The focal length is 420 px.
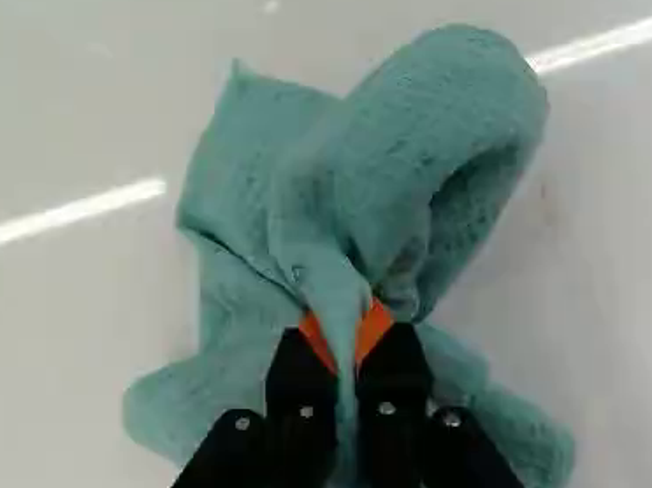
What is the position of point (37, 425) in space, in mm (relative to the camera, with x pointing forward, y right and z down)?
(240, -161, 102)

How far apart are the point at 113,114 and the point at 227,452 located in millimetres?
217

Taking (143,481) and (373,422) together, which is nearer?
(373,422)

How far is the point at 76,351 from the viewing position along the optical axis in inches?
9.46

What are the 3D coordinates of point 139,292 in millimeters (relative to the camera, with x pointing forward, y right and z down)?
(237, -103, 27)

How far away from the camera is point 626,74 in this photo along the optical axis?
20.0cm

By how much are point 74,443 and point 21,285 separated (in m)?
0.096

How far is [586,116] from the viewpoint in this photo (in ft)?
0.662

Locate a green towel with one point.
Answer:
(361, 183)

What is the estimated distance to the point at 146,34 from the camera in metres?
0.255

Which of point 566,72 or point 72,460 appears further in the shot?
point 72,460

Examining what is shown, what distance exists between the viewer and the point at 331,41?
23.2 centimetres

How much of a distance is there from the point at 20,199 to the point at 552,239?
11.91 inches

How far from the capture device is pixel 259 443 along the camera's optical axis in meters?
0.120

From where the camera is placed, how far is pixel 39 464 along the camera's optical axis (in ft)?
0.777

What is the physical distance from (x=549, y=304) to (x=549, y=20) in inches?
5.75

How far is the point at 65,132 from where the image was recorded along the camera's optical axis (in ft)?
0.848

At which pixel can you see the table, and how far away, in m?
(28,387), 0.244 m

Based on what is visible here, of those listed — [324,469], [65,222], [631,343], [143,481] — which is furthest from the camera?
[65,222]
